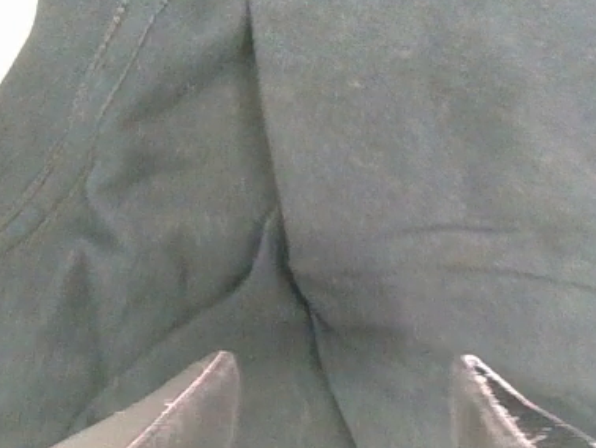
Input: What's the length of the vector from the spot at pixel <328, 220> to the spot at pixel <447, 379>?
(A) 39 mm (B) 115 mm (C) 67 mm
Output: (C)
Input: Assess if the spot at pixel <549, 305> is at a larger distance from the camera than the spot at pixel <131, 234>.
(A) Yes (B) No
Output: (A)
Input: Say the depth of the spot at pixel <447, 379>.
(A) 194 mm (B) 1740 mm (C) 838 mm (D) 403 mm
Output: (A)
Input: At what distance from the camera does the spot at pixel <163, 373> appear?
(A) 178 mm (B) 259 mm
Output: (A)
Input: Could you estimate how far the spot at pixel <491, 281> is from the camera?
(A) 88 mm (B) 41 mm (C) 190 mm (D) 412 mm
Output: (C)
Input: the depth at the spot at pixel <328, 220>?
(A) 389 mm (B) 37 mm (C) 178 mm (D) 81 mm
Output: (C)
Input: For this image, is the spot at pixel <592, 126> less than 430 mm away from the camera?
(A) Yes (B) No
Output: (A)
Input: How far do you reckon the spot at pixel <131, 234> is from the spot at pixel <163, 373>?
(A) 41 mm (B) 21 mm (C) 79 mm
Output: (A)
